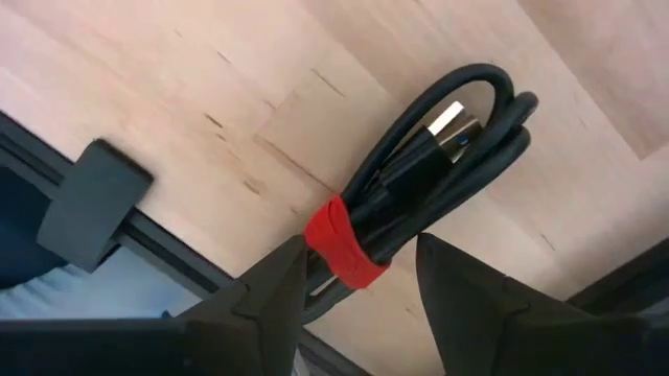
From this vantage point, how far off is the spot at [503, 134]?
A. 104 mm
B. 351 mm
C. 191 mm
A

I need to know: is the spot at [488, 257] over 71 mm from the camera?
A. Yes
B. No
A

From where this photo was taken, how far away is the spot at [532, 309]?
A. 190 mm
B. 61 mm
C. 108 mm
B

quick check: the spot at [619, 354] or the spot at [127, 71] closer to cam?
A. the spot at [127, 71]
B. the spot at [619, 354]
B

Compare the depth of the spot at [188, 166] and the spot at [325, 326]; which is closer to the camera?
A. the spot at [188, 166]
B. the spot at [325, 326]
A

